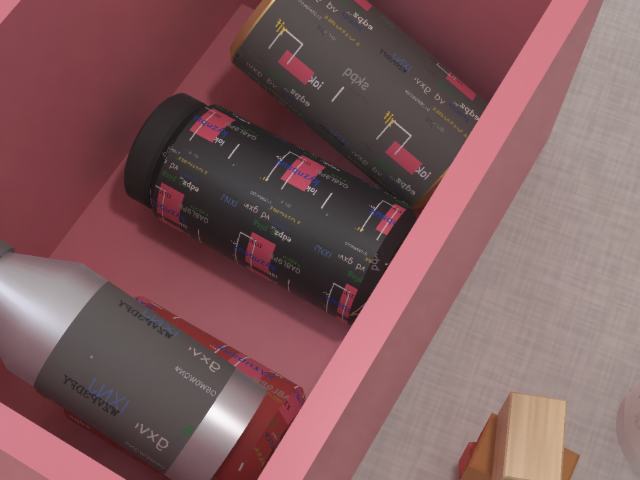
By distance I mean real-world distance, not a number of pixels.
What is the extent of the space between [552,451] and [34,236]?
10.53 inches

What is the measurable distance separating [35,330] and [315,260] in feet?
0.47

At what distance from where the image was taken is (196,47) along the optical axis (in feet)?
1.98

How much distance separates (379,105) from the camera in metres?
0.52

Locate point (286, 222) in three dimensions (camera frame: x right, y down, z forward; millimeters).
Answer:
(-15, -8, 508)

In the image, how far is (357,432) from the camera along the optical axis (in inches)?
17.28

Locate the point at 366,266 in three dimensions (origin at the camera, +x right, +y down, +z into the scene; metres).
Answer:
(0.021, 0.012, 0.499)

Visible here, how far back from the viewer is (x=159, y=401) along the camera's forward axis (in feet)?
1.35

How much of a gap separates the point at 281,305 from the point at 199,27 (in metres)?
0.16

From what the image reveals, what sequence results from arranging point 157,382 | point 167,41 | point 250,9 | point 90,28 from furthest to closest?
point 250,9
point 167,41
point 90,28
point 157,382

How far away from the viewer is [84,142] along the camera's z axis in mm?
537

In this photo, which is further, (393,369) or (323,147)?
(323,147)

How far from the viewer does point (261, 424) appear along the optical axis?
1.522 ft

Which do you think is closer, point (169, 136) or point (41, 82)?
point (41, 82)

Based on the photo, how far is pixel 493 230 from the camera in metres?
0.57

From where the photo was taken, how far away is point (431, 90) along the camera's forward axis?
525 millimetres

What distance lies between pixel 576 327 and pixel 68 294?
0.26 metres
